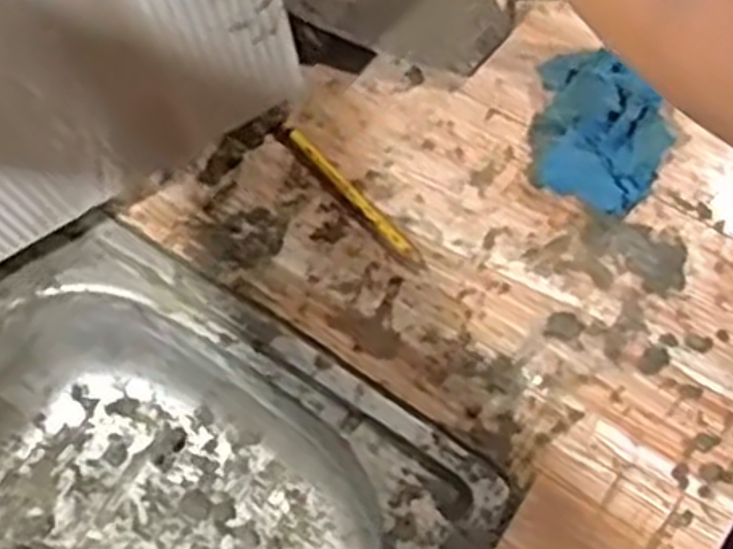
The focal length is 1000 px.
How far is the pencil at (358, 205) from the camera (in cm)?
68.6
